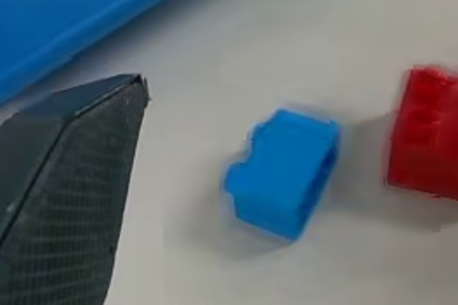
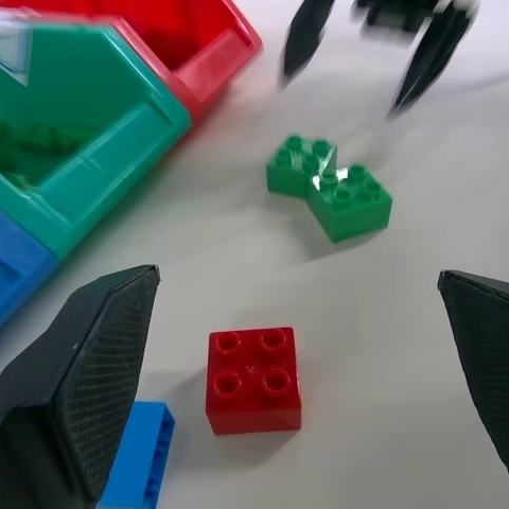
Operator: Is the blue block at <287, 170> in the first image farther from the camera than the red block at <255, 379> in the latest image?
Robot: Yes.
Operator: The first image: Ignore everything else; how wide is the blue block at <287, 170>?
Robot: 1.0 inches.
